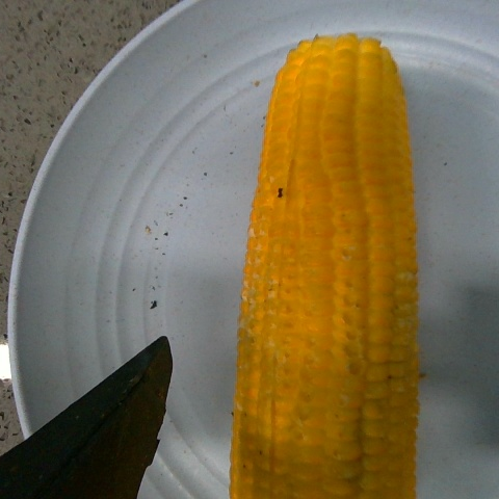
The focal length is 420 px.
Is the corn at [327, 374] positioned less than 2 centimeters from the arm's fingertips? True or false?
True
